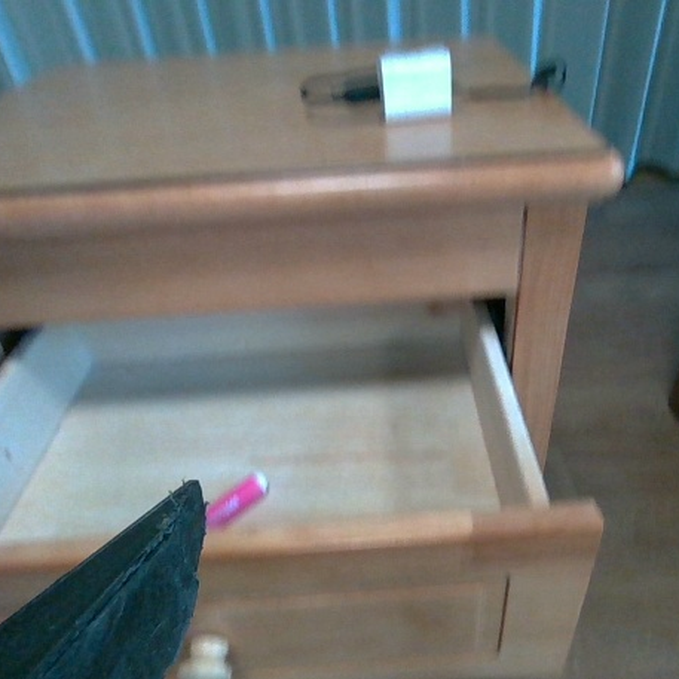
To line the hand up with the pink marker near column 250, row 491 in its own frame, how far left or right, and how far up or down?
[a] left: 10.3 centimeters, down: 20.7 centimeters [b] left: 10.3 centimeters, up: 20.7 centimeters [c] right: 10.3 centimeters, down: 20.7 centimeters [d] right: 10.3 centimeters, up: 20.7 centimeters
a
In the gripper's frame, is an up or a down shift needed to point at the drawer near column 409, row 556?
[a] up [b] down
b
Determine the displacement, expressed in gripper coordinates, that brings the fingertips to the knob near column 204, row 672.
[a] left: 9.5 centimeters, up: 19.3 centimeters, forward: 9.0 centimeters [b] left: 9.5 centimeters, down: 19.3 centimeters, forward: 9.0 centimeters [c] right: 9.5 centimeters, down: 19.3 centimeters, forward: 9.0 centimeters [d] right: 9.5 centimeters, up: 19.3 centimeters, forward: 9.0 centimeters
b
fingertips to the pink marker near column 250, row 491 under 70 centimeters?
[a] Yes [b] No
a
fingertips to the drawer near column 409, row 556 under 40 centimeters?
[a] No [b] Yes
b
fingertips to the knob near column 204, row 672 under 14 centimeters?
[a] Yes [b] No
b
